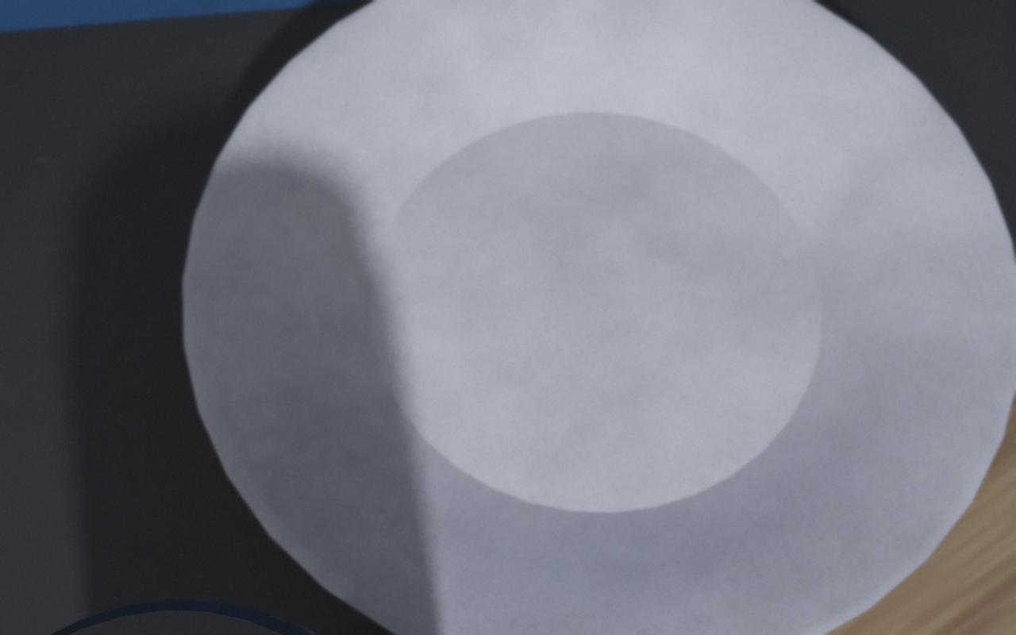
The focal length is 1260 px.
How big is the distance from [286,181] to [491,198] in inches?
2.17

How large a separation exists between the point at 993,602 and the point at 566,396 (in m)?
0.112

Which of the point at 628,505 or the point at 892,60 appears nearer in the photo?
the point at 628,505

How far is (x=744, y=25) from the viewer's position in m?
0.351

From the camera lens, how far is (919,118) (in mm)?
332

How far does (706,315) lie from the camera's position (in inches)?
12.80

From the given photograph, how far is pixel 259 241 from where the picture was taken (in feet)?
1.059

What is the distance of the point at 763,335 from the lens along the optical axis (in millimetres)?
322

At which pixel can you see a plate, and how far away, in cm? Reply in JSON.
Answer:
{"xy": [602, 317], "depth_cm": 32.5}

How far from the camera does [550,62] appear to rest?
356mm

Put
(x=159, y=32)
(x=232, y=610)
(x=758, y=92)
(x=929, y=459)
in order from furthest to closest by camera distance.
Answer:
(x=159, y=32)
(x=758, y=92)
(x=929, y=459)
(x=232, y=610)

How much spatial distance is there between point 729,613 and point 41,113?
0.783 ft

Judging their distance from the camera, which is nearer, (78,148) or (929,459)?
(929,459)

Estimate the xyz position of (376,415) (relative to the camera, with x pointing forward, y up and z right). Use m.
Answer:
(0.311, -0.024, -0.033)

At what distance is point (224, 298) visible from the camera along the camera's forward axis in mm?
312

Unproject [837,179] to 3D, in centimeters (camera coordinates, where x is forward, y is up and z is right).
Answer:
(33.7, 3.7, 8.8)

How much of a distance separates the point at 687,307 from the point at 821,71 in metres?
0.078

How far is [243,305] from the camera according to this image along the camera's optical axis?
1.027ft
